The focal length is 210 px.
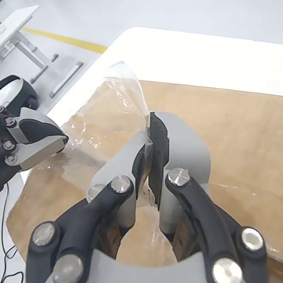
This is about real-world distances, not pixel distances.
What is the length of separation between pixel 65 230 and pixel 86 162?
0.500 ft

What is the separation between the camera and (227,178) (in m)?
0.15

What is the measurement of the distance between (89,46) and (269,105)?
240.7 cm

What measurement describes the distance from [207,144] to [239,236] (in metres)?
0.11

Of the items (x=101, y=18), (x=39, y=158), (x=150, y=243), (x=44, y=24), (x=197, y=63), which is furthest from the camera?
(x=44, y=24)

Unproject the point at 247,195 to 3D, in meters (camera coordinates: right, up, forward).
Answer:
(0.069, -0.036, 0.136)

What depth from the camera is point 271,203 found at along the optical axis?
0.416ft

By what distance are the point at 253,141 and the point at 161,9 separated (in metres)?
2.15

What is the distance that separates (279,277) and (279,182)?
0.05 metres

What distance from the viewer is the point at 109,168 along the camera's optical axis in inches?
3.71

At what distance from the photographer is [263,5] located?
50.13 inches

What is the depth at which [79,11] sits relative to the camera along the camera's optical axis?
3.05 metres

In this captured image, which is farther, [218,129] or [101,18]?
[101,18]

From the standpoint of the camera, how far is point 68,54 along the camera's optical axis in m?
2.41

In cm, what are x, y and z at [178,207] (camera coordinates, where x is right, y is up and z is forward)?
(1.4, -2.6, 8.3)

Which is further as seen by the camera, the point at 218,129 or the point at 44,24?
the point at 44,24

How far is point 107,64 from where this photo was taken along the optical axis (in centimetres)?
67.8

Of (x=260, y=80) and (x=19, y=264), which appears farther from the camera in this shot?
(x=19, y=264)

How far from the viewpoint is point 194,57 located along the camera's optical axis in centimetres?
47.5

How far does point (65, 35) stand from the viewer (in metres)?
2.80

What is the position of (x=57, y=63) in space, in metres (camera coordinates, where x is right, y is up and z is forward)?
(-1.008, 0.915, 2.460)

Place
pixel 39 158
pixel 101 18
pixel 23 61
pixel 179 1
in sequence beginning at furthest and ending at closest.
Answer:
pixel 23 61, pixel 101 18, pixel 179 1, pixel 39 158

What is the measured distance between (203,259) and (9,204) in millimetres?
1903
